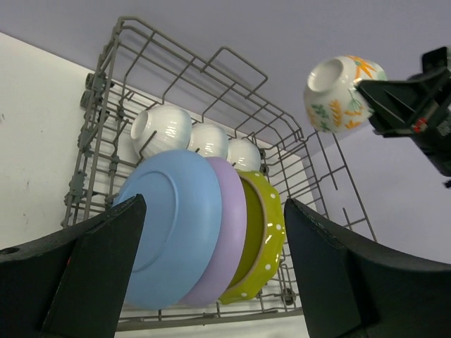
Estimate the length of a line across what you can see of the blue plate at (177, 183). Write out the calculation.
True size ≈ 17.3 cm
Opposite edges: (162, 152), (178, 300)
Size in the image = √((178 − 162)² + (300 − 152)²) = 149 px
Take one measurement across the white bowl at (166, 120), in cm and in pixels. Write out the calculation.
True size ≈ 10.0 cm
Opposite edges: (131, 137), (190, 123)
Size in the image = √((190 − 131)² + (137 − 123)²) = 61 px
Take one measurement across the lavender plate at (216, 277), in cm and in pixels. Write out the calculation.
True size ≈ 16.1 cm
Opposite edges: (205, 306), (231, 165)
Size in the image = √((231 − 205)² + (306 − 165)²) = 143 px
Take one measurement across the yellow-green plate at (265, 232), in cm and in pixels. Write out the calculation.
True size ≈ 15.5 cm
Opposite edges: (247, 299), (265, 179)
Size in the image = √((265 − 247)² + (299 − 179)²) = 121 px
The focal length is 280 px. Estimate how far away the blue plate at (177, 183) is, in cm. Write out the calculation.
Distance from the camera = focal length × true size / size in the image = 280 × 17.3 / 149 = 32.5 cm
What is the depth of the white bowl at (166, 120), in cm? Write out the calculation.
Distance from the camera = focal length × true size / size in the image = 280 × 10.0 / 61 = 45.9 cm
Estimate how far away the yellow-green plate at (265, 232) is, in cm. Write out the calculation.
Distance from the camera = focal length × true size / size in the image = 280 × 15.5 / 121 = 35.9 cm
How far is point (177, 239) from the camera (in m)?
0.279
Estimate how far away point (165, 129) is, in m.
0.432
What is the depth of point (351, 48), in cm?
56.9
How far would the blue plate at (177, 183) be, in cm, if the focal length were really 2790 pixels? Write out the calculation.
Distance from the camera = focal length × true size / size in the image = 2790 × 17.3 / 149 = 323.9 cm
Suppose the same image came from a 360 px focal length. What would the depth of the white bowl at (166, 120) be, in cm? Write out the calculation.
Distance from the camera = focal length × true size / size in the image = 360 × 10.0 / 61 = 59.0 cm
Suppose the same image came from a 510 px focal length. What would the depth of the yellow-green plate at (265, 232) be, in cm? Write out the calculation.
Distance from the camera = focal length × true size / size in the image = 510 × 15.5 / 121 = 65.3 cm
